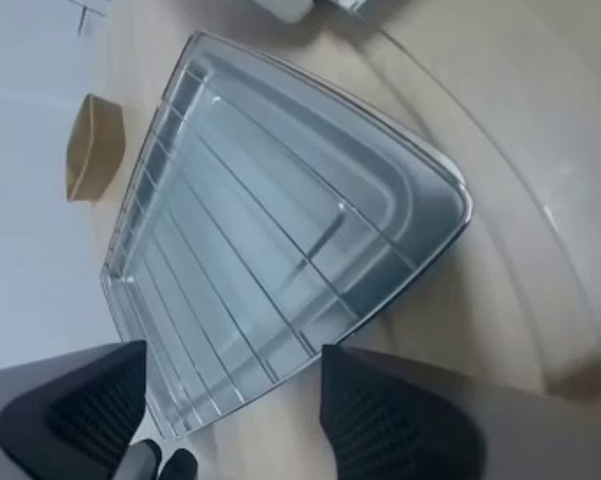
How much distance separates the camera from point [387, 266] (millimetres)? 125
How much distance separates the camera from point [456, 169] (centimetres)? 10.7
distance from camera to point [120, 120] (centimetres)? 27.0
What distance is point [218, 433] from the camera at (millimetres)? 200
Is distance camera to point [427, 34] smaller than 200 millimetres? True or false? True.
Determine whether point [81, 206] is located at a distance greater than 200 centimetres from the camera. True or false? False.
